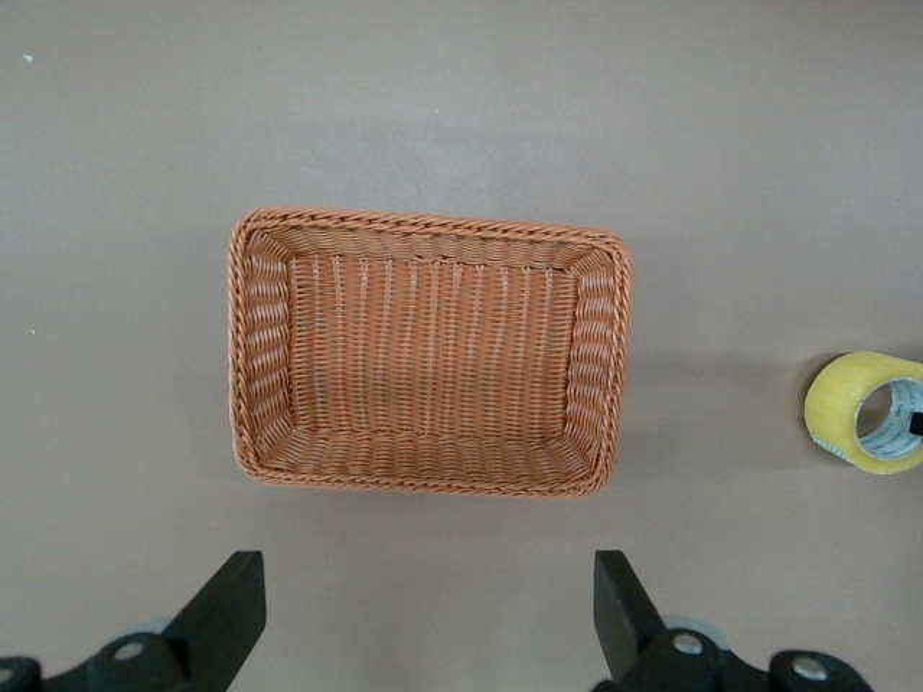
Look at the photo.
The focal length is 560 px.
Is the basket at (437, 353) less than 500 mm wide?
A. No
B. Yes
B
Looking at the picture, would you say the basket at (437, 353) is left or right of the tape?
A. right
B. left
B
